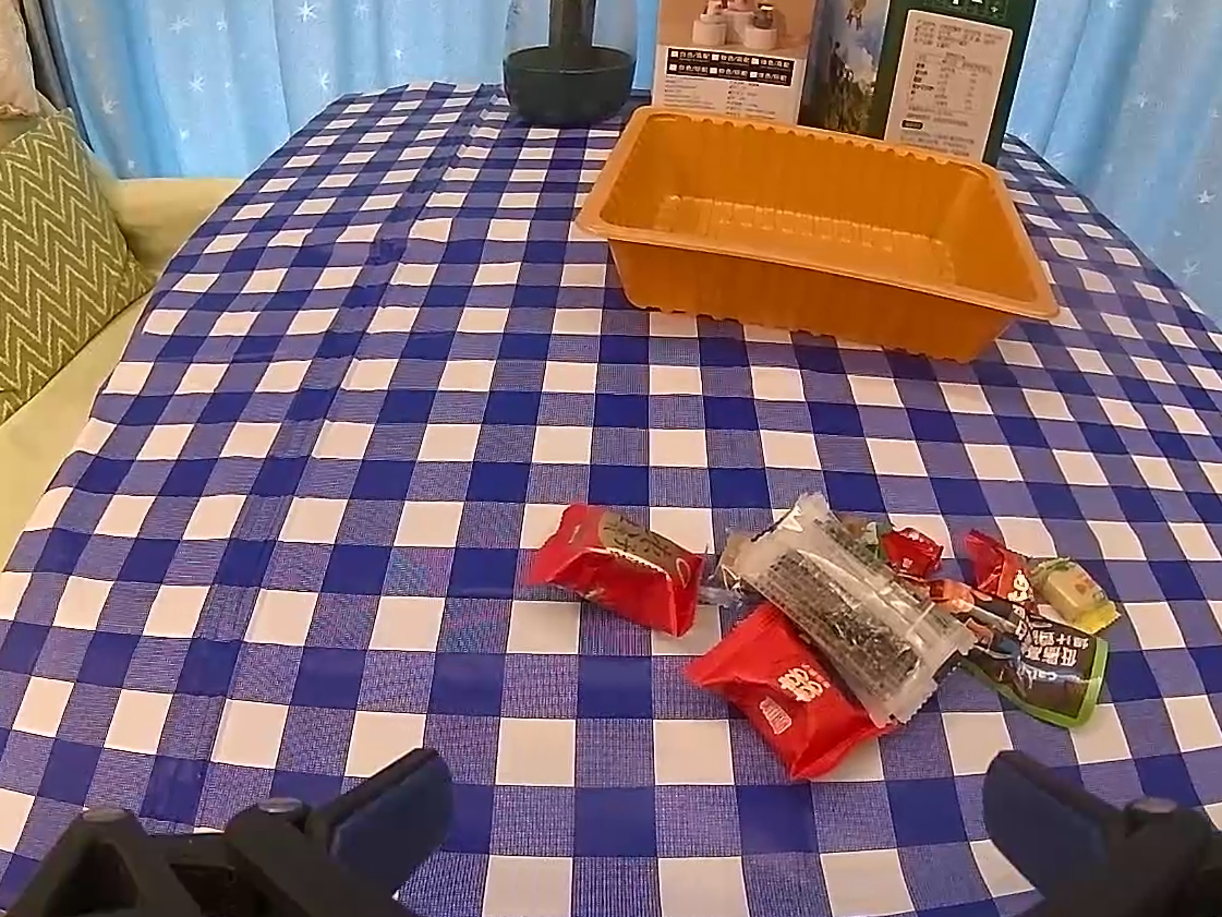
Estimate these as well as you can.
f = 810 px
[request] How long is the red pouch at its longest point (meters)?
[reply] around 0.063 metres
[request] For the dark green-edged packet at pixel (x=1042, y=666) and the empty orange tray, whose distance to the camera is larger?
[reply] the empty orange tray
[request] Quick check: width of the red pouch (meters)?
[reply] around 0.033 metres
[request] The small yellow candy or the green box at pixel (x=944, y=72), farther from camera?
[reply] the green box
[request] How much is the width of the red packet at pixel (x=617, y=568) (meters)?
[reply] around 0.036 metres
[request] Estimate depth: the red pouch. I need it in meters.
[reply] around 0.276 metres
